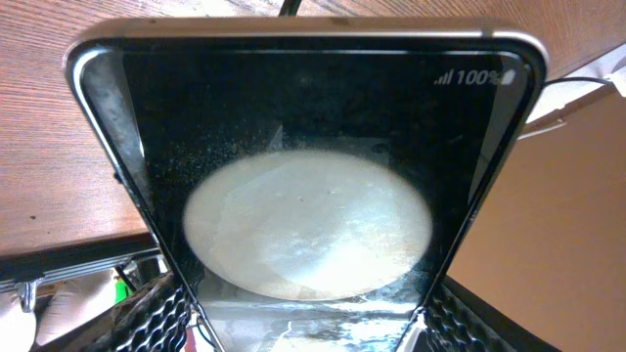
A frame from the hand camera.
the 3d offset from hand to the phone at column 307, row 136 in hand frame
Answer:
Left: 0.0 cm, up: 5.3 cm, back: 1.5 cm
